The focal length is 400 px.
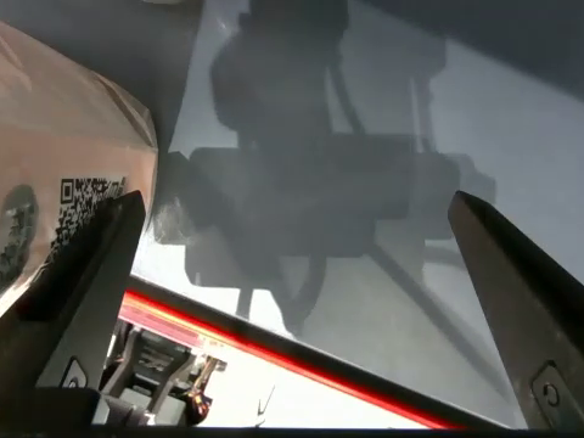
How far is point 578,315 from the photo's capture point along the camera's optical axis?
0.082 m

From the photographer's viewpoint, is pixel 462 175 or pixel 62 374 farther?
pixel 462 175

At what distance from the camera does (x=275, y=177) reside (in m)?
0.160

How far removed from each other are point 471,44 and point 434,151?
41 mm

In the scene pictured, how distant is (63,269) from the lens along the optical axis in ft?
0.293

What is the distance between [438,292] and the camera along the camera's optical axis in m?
0.167

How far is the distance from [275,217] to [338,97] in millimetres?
52

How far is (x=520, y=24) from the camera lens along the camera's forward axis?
15.4cm

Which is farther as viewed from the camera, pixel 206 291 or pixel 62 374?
pixel 206 291

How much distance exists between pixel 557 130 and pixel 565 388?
0.116 m

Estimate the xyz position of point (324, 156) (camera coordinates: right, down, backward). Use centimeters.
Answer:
(1.3, -2.5, -15.9)

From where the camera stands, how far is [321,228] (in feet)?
0.533

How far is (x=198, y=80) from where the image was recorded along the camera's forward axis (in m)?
0.154

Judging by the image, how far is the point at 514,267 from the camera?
9.6 cm

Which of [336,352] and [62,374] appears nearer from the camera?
[62,374]

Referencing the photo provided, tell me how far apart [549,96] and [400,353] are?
11.5cm

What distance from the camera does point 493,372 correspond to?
0.564 feet

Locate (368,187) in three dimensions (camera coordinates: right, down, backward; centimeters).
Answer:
(3.0, -1.2, -16.1)

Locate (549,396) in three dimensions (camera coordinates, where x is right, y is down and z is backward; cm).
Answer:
(5.2, 3.6, -8.4)

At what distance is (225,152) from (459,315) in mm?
115

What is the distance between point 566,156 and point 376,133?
73 mm
